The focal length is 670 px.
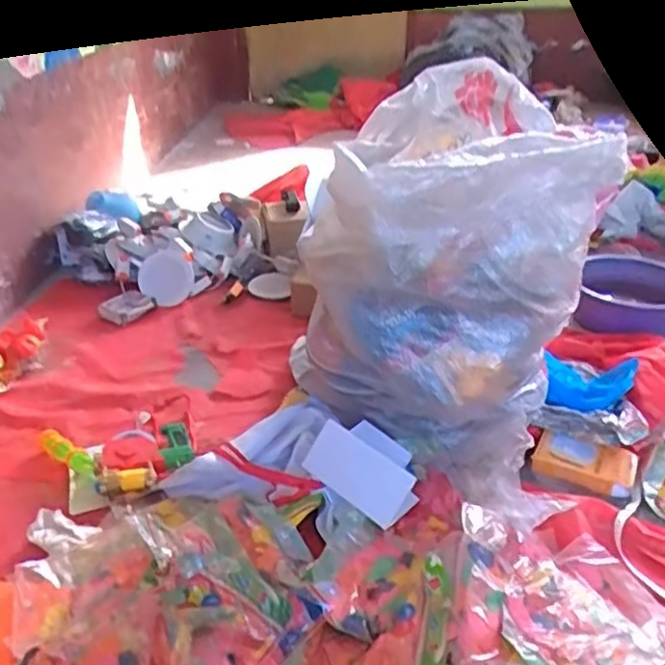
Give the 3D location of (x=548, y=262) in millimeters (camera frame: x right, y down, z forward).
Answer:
(307, -99, 951)

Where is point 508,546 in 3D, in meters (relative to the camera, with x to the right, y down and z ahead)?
(0.256, 0.313, 0.976)

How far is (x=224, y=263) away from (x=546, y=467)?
1.03 metres

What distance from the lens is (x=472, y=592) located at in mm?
883

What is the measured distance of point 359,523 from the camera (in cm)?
101.3

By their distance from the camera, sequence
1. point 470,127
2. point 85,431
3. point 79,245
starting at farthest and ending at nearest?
point 79,245 > point 85,431 > point 470,127

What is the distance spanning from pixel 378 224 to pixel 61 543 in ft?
2.23

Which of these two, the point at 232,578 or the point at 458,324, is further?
the point at 458,324

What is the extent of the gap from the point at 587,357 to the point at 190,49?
6.482 ft

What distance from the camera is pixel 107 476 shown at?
3.654 feet

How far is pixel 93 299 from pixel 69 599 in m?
1.03

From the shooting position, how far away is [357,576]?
3.148 ft

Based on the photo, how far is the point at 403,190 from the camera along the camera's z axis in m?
0.82

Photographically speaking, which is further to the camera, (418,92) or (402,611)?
(418,92)

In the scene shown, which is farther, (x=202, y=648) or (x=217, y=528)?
(x=217, y=528)

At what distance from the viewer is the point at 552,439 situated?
1175mm

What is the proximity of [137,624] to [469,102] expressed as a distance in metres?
0.89

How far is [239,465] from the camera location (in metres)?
1.07

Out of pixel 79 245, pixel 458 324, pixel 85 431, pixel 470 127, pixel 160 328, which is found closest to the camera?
pixel 458 324

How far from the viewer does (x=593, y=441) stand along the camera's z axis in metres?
1.15

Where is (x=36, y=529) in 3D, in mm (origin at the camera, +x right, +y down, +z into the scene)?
(-462, 307, 1044)

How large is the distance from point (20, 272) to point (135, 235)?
1.252ft

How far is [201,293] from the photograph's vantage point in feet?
5.74
